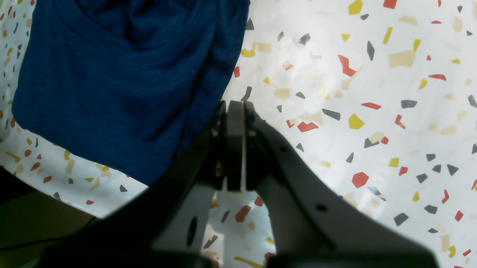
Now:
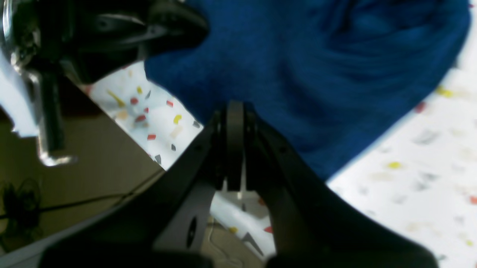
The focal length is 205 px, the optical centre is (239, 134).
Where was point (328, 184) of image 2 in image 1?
hidden
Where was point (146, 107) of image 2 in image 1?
[38, 154]
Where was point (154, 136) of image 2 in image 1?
[50, 177]
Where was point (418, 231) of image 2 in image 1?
hidden
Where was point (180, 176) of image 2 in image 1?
on the gripper
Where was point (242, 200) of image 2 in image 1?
hidden
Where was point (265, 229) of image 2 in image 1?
hidden
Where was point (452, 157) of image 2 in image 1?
[273, 103]
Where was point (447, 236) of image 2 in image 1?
hidden
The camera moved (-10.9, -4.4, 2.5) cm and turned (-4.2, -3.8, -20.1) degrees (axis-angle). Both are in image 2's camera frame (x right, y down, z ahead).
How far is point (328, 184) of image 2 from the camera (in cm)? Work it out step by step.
In image 1: hidden, so can't triangulate
Estimated depth ≈ 17.8 cm
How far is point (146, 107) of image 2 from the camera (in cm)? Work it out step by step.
In image 1: (38, 154)
Lens distortion: small
Corrected for the turn = (38, 154) rotated by (4.2, 3.8, 20.1) degrees = (69, 74)
Disparity in x = 69 − 146 = -77 px
Pixels from centre = 69 − 239 = -170 px
Depth = (focal length × move right − pixels from centre × move ahead) / disparity = (205 × (-10.9) − (-170) × 2.5) / (-77) = (-2234.5 − (-425)) / (-77) = -1809.5 / (-77) = 23.5 cm
